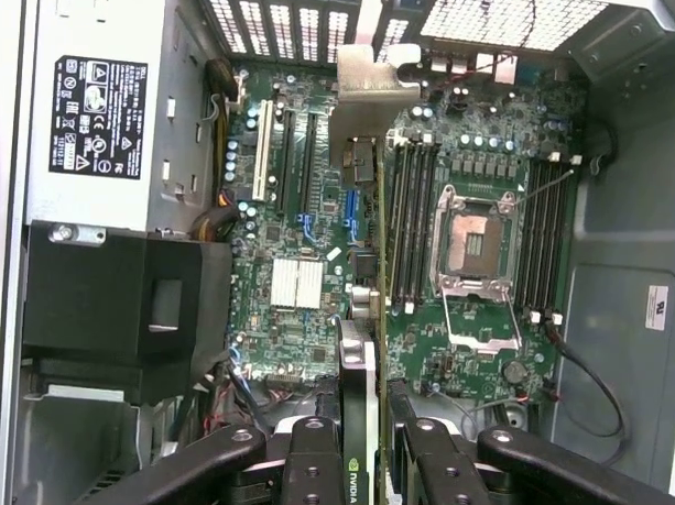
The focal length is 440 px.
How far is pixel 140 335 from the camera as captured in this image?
0.24 metres

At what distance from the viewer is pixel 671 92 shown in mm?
305

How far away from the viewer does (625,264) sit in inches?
13.04

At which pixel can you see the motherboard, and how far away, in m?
(304, 230), 0.382 m

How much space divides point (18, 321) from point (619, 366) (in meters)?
0.41

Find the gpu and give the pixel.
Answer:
(358, 354)

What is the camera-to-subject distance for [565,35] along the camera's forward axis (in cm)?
33.3

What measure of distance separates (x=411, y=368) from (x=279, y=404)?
12.5 centimetres

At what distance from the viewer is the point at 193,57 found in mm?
298

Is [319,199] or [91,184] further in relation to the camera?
[319,199]

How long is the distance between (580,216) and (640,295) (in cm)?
10.6

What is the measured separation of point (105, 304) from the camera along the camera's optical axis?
239mm

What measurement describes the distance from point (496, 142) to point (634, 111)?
4.12 inches

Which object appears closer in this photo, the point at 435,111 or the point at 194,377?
the point at 194,377

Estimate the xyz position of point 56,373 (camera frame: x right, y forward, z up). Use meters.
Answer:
(-0.164, 0.248, -0.071)

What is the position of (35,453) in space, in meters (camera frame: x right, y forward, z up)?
(-0.193, 0.270, -0.129)

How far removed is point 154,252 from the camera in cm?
24.5

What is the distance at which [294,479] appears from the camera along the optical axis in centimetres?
8.5

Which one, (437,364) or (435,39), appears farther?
(437,364)
